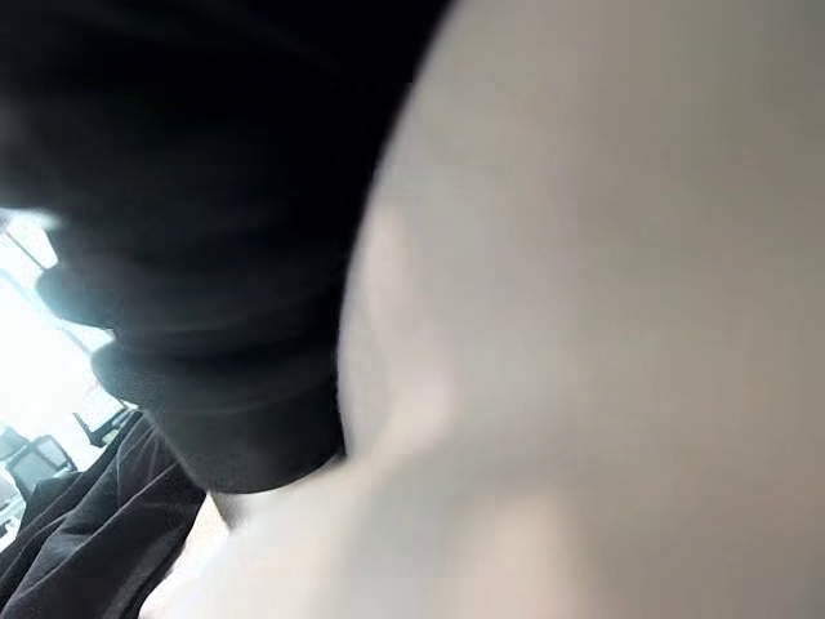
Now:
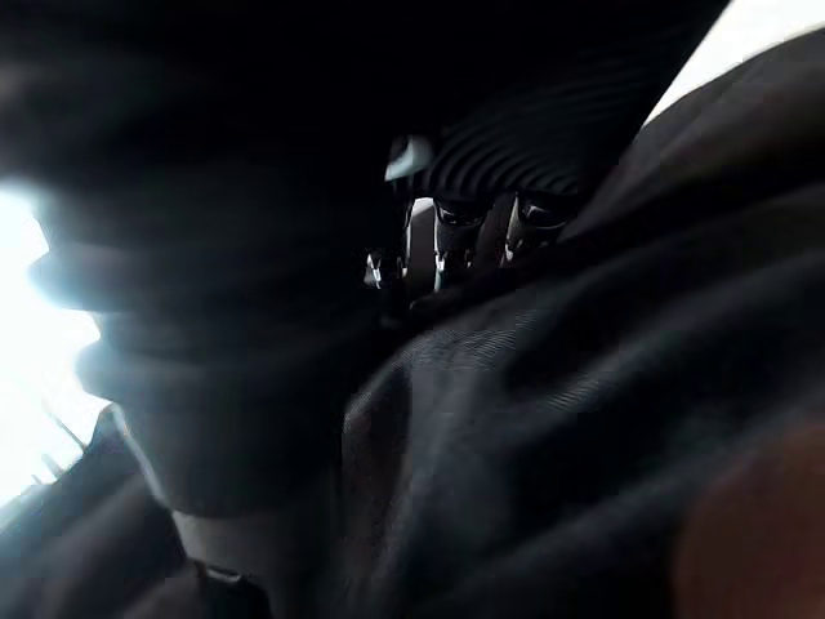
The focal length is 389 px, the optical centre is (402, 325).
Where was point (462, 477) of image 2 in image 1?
out of view
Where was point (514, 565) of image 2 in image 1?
out of view
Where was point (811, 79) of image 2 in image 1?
[137, 564]
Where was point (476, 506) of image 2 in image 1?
out of view
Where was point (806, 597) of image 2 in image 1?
out of view
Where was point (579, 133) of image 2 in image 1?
out of view
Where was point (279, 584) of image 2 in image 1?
out of view
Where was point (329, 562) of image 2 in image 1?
out of view
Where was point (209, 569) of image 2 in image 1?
out of view
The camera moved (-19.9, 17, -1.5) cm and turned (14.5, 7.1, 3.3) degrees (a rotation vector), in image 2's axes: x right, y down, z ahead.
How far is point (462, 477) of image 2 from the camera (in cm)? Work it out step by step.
In image 1: out of view, so can't triangulate
Estimated depth ≈ 8.2 cm
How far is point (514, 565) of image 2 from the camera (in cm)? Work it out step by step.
In image 1: out of view, so can't triangulate
Estimated depth ≈ 7.1 cm
